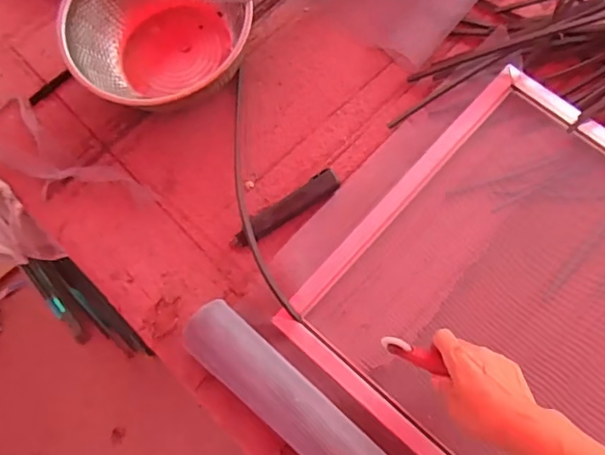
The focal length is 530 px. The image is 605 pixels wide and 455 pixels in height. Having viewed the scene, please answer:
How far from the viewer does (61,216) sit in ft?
2.50

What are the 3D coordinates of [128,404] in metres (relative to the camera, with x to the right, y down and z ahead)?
(-0.430, 0.445, 1.356)

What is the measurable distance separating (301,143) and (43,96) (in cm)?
40.5

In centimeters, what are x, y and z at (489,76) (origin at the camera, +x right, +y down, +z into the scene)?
(24.8, -19.8, 68.4)

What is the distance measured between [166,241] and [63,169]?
0.630 ft

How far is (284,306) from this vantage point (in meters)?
0.64

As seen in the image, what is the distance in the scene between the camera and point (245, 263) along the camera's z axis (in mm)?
690

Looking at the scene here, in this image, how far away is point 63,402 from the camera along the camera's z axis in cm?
139.5

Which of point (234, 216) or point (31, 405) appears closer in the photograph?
point (234, 216)

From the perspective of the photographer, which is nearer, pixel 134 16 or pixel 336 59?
pixel 336 59

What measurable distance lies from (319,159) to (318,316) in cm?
21.5

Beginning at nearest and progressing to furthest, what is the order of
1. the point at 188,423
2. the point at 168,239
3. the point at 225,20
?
the point at 168,239, the point at 225,20, the point at 188,423

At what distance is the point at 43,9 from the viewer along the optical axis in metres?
0.91

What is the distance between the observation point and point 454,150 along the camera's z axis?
674 millimetres

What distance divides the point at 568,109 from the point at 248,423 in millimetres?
555

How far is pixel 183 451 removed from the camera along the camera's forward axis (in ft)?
4.20

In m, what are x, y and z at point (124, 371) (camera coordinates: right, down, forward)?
(-0.447, 0.368, 1.383)

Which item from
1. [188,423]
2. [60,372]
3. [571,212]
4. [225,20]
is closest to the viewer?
[571,212]

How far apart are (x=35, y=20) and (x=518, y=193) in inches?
31.11

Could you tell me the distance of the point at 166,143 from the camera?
0.78m

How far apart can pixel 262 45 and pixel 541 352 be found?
0.57 meters

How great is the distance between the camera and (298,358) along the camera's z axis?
0.63m

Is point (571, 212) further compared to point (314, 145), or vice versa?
point (314, 145)
